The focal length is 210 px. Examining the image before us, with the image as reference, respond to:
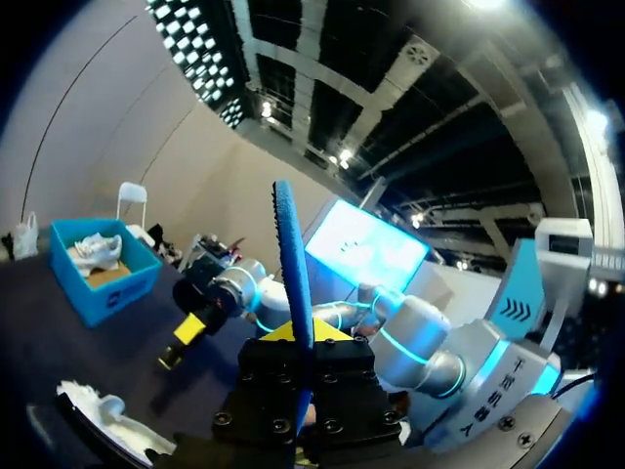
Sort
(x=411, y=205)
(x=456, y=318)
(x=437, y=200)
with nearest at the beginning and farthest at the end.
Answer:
(x=456, y=318) → (x=437, y=200) → (x=411, y=205)

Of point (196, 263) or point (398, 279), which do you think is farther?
point (196, 263)

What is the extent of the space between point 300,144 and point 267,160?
637.0cm

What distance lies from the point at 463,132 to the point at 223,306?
223.09 inches

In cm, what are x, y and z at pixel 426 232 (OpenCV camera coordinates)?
(487.5, -30.3, 777.0)

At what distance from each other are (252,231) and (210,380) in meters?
1.982

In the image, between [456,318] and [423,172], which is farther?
[423,172]

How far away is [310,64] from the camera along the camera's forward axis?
13.867ft

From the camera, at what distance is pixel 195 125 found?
1904 millimetres

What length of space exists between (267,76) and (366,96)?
12.250 ft

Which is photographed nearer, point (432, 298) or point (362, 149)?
point (432, 298)

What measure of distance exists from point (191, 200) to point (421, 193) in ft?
23.259

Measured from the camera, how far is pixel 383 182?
7.270m

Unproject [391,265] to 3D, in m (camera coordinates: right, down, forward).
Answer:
(0.670, 0.217, 1.626)

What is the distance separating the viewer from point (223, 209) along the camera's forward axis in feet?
7.772

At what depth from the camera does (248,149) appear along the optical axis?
2392 millimetres

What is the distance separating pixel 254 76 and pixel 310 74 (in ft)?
8.816

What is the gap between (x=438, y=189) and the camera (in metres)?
5.761

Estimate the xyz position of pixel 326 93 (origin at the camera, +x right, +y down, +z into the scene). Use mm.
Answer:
(482, -4410, 5117)

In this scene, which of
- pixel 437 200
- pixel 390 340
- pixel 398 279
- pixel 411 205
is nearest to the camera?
pixel 390 340

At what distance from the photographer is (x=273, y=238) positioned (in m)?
2.324

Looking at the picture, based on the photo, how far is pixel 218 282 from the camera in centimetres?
39.4

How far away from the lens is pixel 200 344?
592 millimetres
